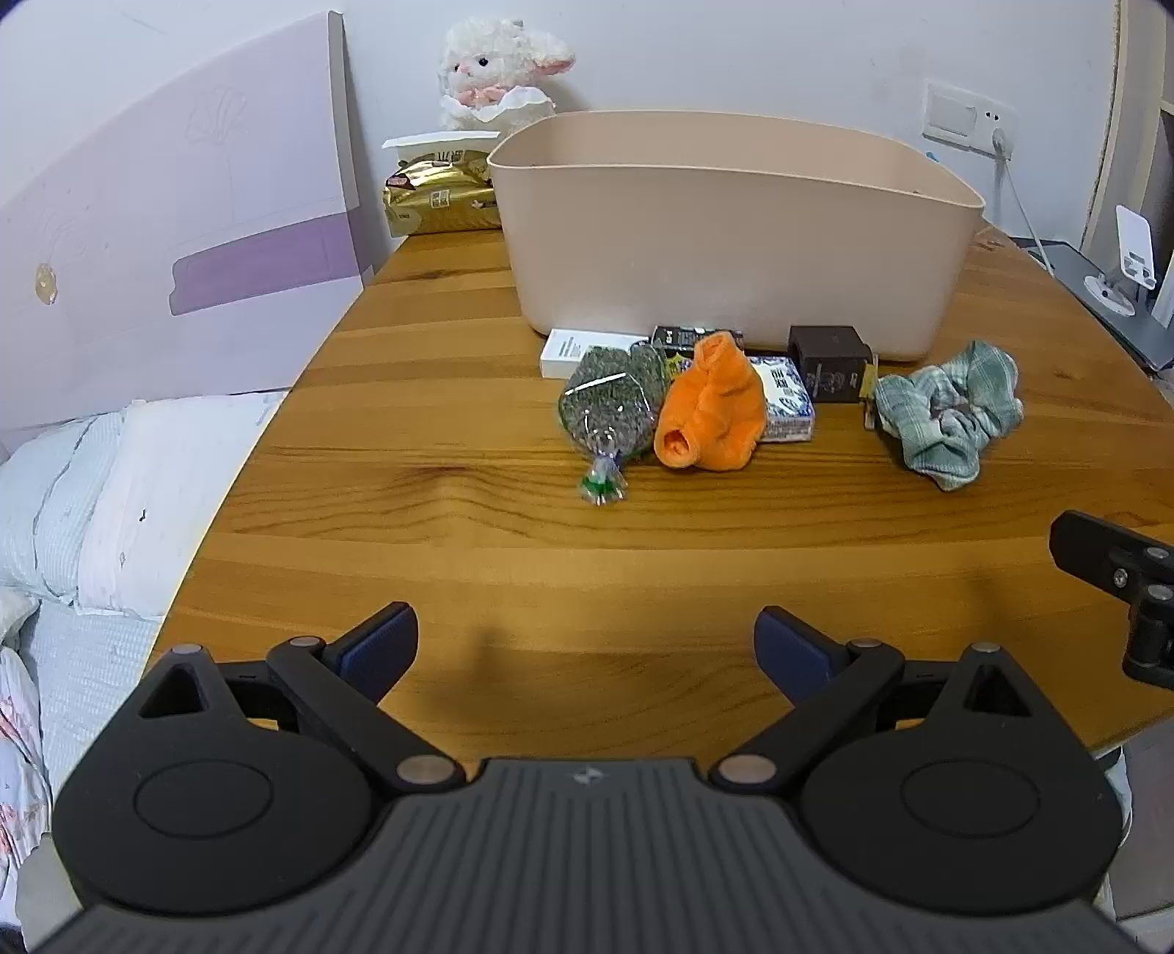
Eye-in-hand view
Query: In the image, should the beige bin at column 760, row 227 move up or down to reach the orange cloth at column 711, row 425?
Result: Down
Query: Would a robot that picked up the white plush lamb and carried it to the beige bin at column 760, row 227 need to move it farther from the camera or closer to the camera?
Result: Closer
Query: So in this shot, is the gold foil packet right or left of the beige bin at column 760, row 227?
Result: Left
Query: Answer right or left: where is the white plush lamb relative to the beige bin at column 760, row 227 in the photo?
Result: Left
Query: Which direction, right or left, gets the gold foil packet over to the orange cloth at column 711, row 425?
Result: Right
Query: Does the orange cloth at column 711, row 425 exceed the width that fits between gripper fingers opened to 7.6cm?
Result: No
